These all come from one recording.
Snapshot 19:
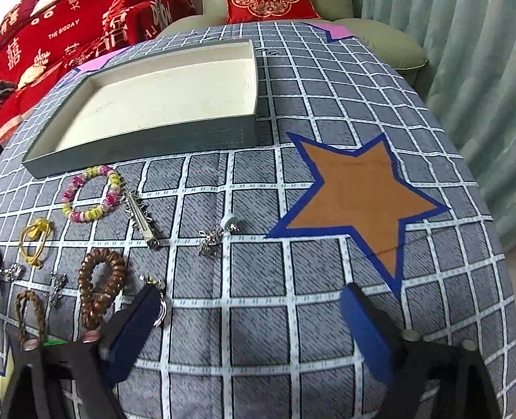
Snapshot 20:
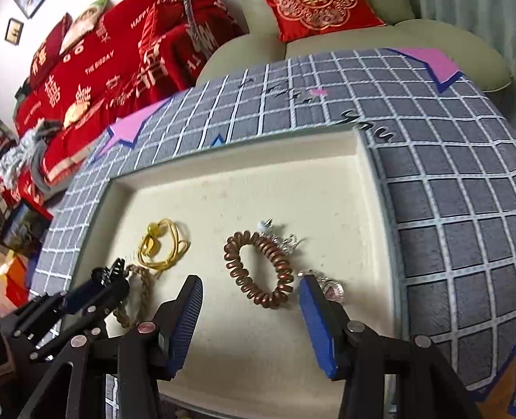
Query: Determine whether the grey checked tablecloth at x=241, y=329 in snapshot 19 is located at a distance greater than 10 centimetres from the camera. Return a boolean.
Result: true
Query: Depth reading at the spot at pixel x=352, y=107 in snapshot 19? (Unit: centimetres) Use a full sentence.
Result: The distance between the camera and the spot at pixel x=352, y=107 in snapshot 19 comes out to 24.4 centimetres.
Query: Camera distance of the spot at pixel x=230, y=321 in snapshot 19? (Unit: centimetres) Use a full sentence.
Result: The depth of the spot at pixel x=230, y=321 in snapshot 19 is 13.3 centimetres.
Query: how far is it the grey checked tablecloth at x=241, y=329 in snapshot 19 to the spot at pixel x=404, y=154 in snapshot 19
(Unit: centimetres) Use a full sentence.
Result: The estimated distance from the spot at pixel x=404, y=154 in snapshot 19 to the grey checked tablecloth at x=241, y=329 in snapshot 19 is 21.7 centimetres.
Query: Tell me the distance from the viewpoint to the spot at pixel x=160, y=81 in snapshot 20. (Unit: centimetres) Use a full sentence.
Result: The spot at pixel x=160, y=81 in snapshot 20 sits 75.8 centimetres from the camera.
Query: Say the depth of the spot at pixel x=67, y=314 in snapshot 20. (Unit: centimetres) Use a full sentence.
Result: The camera sees the spot at pixel x=67, y=314 in snapshot 20 at a depth of 14.0 centimetres.
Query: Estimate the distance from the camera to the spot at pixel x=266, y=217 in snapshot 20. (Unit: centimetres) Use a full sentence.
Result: The photo places the spot at pixel x=266, y=217 in snapshot 20 at a depth of 19.9 centimetres.
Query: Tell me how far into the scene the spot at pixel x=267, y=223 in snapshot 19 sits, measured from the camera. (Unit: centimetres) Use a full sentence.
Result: In camera coordinates, the spot at pixel x=267, y=223 in snapshot 19 has a depth of 16.8 centimetres.
